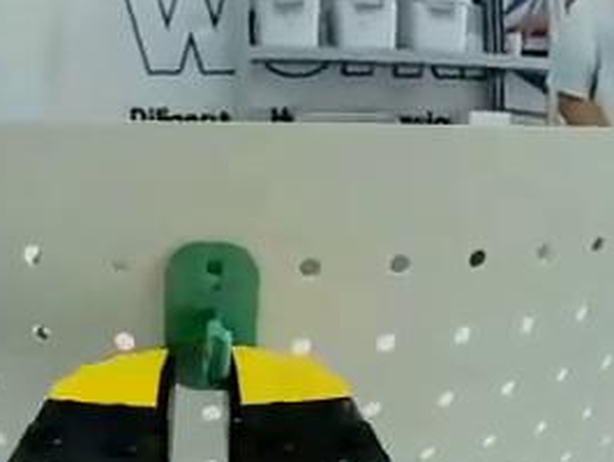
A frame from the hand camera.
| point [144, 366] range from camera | 0.10 metres. |
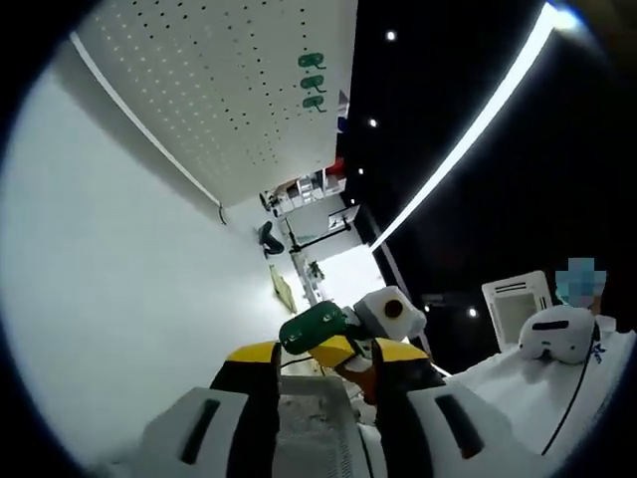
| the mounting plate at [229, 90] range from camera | 0.25 metres. |
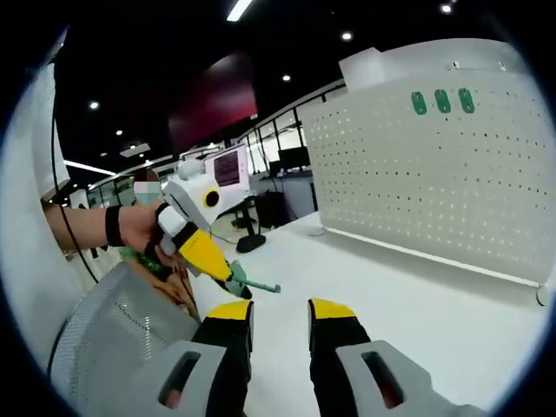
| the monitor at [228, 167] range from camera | 0.85 metres. |
